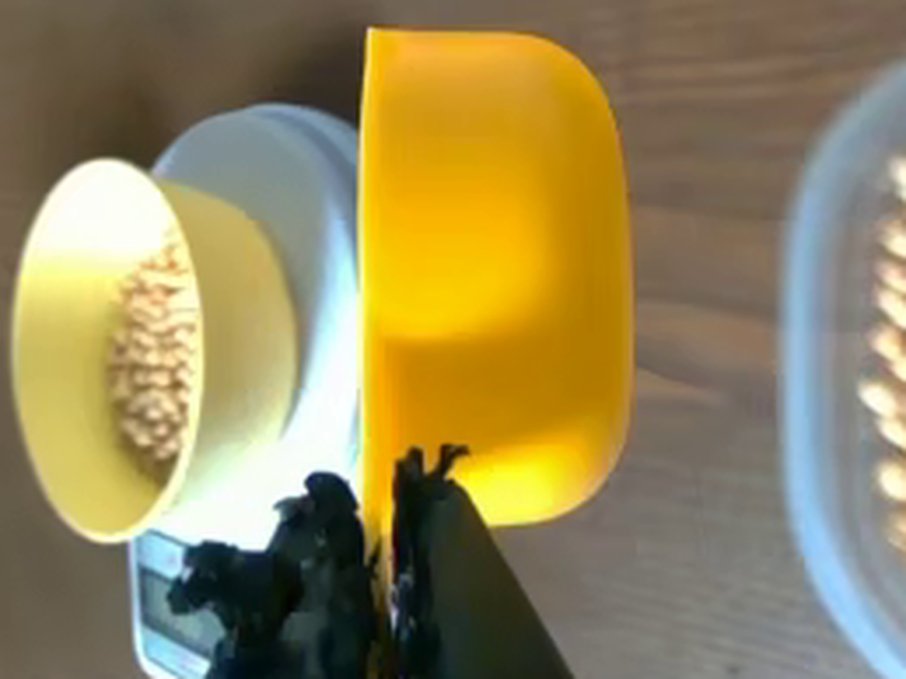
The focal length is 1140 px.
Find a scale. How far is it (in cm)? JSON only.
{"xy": [267, 155], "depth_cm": 37.4}
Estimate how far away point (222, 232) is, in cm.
34.4
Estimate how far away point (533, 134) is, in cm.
12.2
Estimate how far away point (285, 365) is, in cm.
34.7
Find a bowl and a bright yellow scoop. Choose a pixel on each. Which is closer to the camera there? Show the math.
Bowl: at (113, 215), depth ≈ 38.5 cm
Bright yellow scoop: at (491, 194), depth ≈ 11.9 cm
Compare the depths: 11.9 < 38.5
Closer: bright yellow scoop
